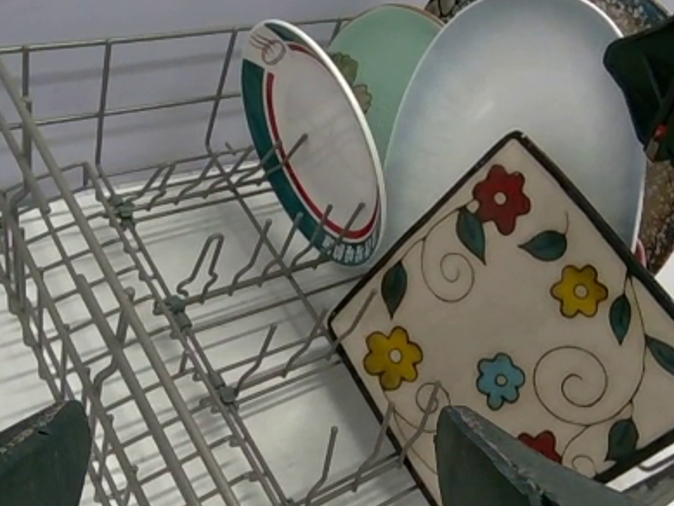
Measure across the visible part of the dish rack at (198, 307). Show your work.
Actual size ≈ 25.5 cm
Opposite edges: (42, 376), (320, 255)
Size in pixels = √((320 - 42)² + (376 - 255)²) = 303 px
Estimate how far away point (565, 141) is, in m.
0.430
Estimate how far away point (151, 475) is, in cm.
47.6
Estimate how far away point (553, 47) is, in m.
0.421
